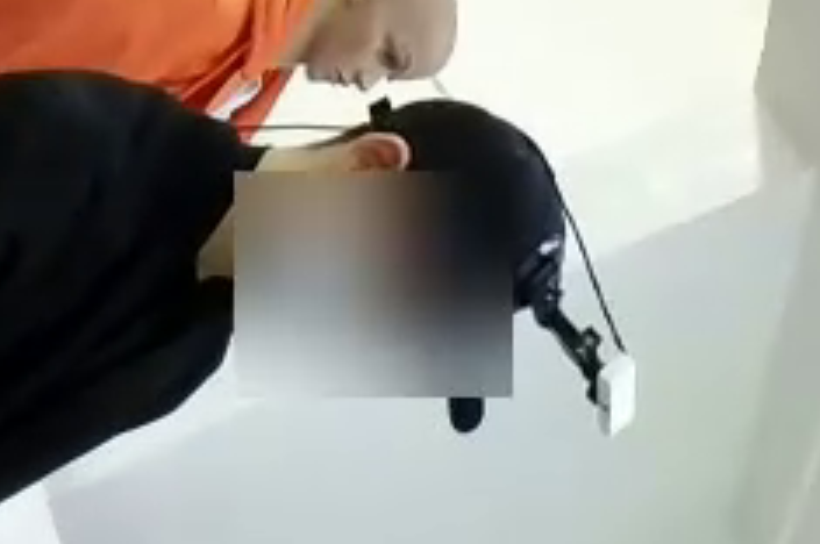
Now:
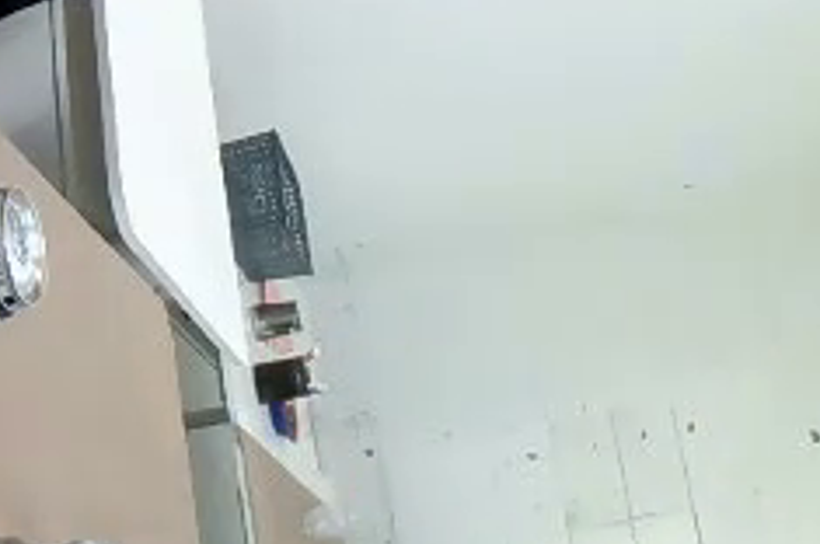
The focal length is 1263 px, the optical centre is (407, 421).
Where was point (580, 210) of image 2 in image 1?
out of view
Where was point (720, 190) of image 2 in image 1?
out of view
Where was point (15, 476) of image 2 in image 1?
out of view
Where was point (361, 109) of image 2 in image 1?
out of view
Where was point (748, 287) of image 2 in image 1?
out of view
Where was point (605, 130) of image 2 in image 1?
out of view
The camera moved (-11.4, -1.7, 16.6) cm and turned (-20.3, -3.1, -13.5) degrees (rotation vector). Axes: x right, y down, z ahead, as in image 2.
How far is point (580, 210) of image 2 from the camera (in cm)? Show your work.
Same point in image 1: out of view, so can't triangulate
Depth by eye: about 396.8 cm
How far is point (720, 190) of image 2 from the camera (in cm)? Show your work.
Same point in image 1: out of view, so can't triangulate
Depth by eye: about 386.4 cm
